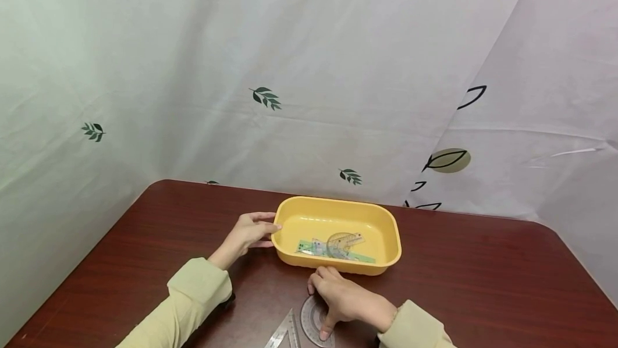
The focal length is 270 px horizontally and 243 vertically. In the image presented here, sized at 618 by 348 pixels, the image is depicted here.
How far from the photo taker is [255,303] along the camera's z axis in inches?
18.31

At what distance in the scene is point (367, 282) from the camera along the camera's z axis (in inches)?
20.77

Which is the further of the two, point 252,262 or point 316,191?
point 316,191

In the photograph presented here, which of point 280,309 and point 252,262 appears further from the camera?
point 252,262

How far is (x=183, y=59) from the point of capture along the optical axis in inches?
18.16

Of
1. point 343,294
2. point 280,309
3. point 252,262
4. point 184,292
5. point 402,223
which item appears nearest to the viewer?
point 184,292

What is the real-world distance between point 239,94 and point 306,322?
469mm

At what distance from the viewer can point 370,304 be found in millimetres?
376

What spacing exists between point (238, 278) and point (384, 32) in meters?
0.539

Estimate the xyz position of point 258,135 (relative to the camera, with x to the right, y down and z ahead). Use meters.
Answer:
(-0.110, -0.092, 0.576)

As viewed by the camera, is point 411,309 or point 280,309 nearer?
point 411,309

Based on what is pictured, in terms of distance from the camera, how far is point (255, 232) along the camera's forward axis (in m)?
0.465

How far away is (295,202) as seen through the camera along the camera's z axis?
592 millimetres

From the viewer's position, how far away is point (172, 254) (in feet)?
1.733

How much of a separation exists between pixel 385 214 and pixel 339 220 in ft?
0.326

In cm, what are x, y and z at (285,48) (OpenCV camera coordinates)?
(-4.0, -23.5, 45.1)

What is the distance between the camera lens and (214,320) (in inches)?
17.31

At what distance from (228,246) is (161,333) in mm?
148

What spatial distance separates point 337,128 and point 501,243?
0.460m

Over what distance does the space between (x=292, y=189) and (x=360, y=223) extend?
0.191 metres

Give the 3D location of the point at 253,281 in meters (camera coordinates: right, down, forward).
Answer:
(-0.105, 0.224, 0.499)

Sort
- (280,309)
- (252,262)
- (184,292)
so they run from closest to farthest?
(184,292), (280,309), (252,262)

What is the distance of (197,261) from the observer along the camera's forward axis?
0.395 meters
